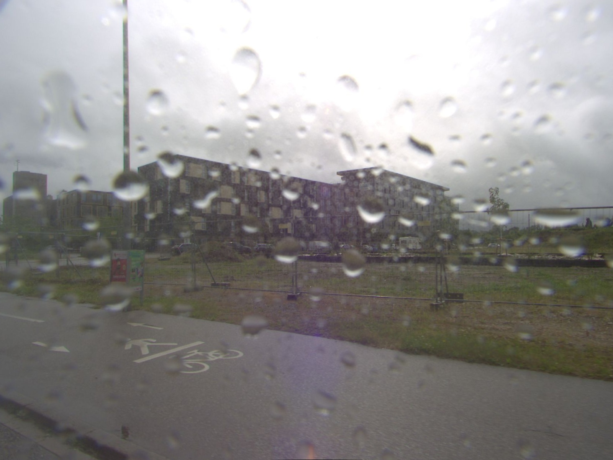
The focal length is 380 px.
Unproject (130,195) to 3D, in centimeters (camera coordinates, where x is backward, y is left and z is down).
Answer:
(-807, 373, -69)

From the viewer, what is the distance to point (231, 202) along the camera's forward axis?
72946mm

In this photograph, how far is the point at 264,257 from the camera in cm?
3914

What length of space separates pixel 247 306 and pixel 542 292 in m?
8.09

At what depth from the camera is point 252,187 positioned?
76951 mm

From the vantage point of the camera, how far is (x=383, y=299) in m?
8.85

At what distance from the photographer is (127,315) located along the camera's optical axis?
7786mm

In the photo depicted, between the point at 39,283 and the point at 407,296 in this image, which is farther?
the point at 39,283

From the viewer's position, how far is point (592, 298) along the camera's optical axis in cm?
919

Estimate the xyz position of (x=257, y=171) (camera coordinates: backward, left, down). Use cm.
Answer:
(-7820, 1012, -1154)

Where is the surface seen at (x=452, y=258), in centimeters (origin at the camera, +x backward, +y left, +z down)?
(-3376, -1326, 247)

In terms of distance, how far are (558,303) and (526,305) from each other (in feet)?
2.55

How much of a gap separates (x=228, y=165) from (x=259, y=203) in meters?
10.0

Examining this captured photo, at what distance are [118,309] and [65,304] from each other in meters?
2.08

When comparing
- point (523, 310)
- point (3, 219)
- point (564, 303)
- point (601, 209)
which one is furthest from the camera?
point (3, 219)

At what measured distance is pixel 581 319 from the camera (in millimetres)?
6618

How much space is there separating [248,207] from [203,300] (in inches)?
2679

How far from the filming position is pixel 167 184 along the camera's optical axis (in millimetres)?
67799

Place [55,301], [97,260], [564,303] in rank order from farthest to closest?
[97,260]
[55,301]
[564,303]

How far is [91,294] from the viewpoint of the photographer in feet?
33.7

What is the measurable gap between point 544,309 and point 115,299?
9.54 metres

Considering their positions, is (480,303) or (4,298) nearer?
(480,303)

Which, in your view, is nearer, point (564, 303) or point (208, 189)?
point (564, 303)
